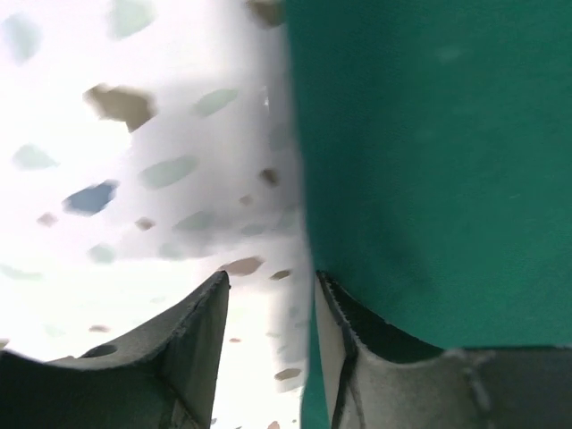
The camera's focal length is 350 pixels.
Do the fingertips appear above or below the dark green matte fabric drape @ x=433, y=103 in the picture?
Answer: below
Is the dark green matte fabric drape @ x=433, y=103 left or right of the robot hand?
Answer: right
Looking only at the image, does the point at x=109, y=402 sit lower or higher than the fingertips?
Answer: lower
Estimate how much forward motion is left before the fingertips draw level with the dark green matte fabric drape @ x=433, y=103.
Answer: 4.0cm
